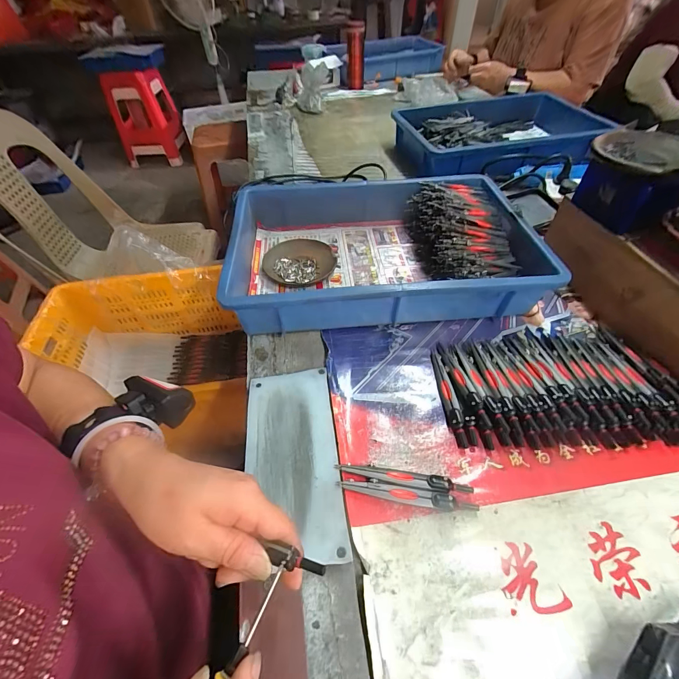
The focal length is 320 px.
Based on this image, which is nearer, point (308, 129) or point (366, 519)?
point (366, 519)

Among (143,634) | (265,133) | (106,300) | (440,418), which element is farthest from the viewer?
(265,133)

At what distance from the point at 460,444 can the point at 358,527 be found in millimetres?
135

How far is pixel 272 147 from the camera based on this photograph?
2.912ft

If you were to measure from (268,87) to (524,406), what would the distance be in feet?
4.788

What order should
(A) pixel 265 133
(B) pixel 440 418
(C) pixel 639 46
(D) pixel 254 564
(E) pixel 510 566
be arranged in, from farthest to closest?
(C) pixel 639 46
(A) pixel 265 133
(B) pixel 440 418
(E) pixel 510 566
(D) pixel 254 564

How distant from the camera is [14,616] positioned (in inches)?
6.87

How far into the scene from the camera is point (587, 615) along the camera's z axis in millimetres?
258

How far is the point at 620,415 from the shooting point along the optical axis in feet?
1.141

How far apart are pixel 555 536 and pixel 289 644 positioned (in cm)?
24.4

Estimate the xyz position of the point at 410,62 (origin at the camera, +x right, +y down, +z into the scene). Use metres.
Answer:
(0.272, -1.066, 1.245)

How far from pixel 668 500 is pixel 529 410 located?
0.141m

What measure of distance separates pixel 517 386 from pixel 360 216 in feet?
1.289

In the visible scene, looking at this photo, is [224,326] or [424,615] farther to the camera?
[224,326]

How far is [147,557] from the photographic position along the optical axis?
266 mm

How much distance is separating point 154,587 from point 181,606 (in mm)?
38

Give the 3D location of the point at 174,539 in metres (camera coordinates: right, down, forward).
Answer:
(-0.104, 0.127, 0.205)

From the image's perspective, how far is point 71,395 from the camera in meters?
0.294

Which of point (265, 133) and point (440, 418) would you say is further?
point (265, 133)

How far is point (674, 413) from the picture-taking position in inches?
13.55

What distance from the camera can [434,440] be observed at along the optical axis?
13.72 inches

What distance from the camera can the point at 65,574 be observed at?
0.197m

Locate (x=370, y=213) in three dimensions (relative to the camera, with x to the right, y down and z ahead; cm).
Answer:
(5.6, -22.8, 58.5)
